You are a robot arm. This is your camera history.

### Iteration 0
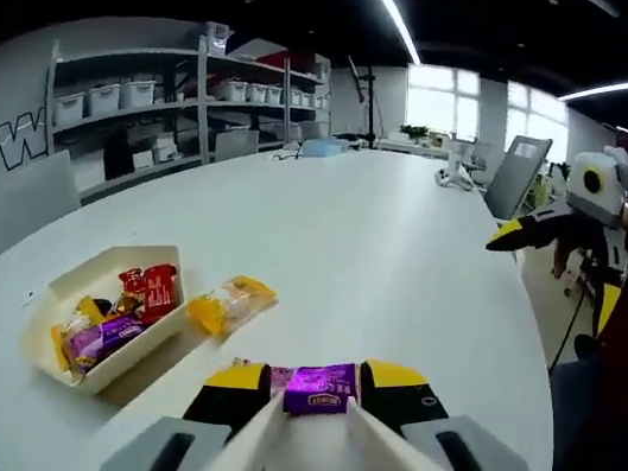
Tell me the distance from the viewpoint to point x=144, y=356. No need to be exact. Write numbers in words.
fifteen centimetres

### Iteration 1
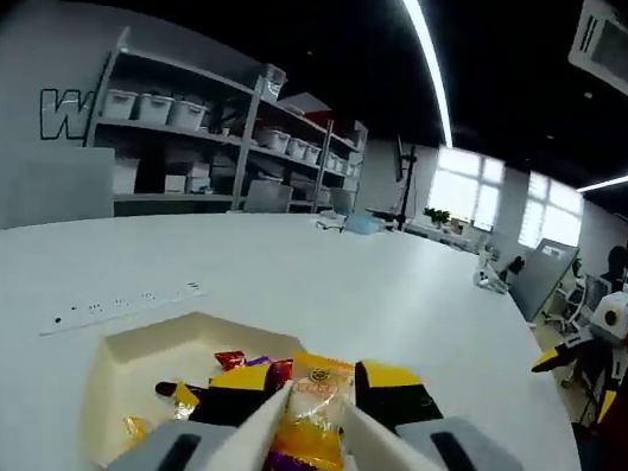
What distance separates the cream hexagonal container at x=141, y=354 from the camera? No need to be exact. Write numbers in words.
seventeen centimetres
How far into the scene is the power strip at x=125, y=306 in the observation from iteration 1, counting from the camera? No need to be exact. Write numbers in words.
twenty-five centimetres
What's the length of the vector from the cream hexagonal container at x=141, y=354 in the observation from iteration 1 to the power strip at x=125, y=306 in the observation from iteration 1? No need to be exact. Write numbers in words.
eleven centimetres
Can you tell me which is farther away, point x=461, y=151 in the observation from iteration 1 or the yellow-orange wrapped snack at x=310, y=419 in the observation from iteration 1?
point x=461, y=151 in the observation from iteration 1
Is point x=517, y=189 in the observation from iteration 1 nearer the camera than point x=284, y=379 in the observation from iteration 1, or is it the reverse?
point x=284, y=379 in the observation from iteration 1
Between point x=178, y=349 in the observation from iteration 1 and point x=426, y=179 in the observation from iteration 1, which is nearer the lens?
point x=178, y=349 in the observation from iteration 1
